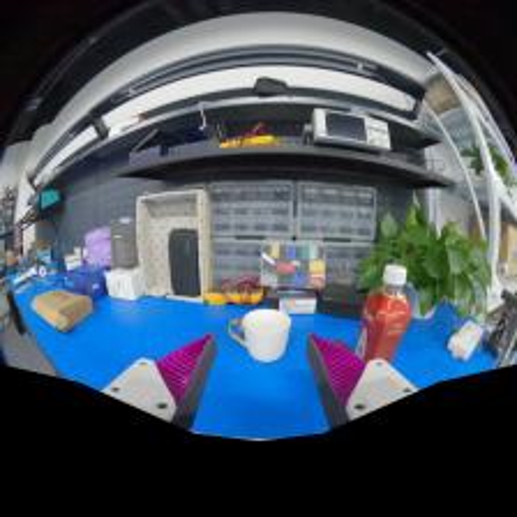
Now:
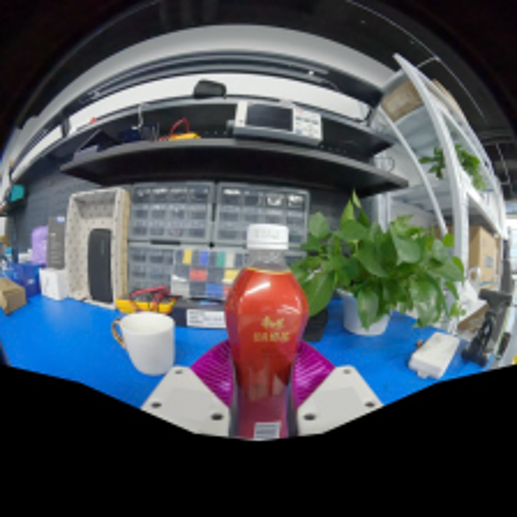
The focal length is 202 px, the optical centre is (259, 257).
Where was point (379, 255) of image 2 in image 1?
[436, 260]
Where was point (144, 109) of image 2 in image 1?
[205, 107]
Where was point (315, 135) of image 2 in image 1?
[385, 144]
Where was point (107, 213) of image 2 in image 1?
[183, 212]
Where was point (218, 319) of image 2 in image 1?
[306, 306]
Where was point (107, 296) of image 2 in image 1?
[194, 291]
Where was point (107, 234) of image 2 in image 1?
[192, 234]
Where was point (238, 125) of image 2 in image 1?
[319, 135]
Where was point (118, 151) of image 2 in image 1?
[193, 154]
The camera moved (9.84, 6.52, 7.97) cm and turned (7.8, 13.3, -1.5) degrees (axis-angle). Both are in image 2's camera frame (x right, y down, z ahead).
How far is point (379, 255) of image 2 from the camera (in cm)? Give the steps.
In image 1: (436, 260)
Lens distortion: too large to triangulate
Depth by eye ≈ 29.6 cm
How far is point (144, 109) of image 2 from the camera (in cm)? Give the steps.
In image 1: (205, 107)
Lens distortion: too large to triangulate
Depth by eye ≈ 44.7 cm
